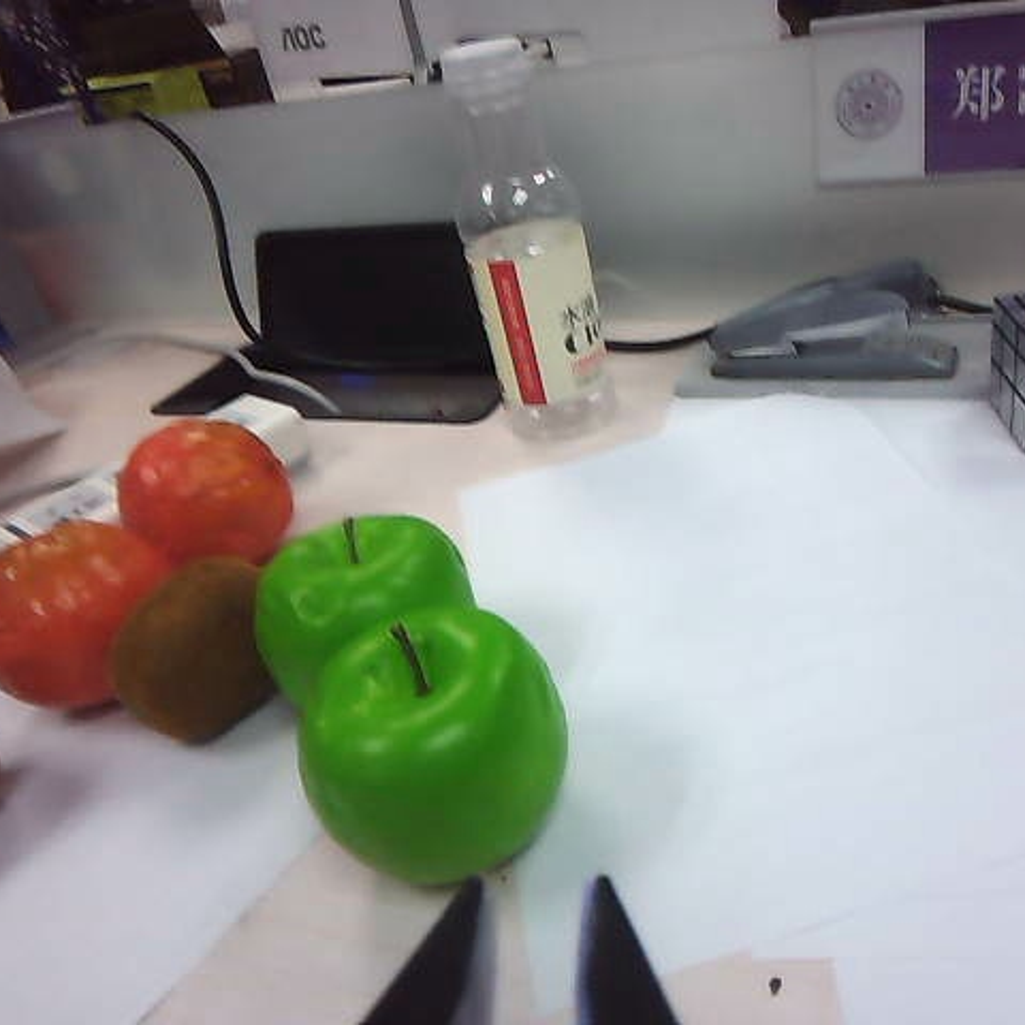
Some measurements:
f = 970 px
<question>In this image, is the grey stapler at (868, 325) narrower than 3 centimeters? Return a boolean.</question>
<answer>false</answer>
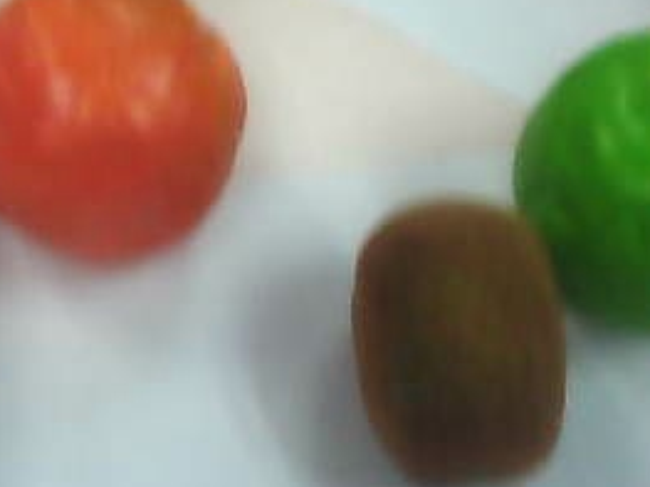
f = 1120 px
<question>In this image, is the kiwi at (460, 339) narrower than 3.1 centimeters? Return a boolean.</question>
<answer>false</answer>
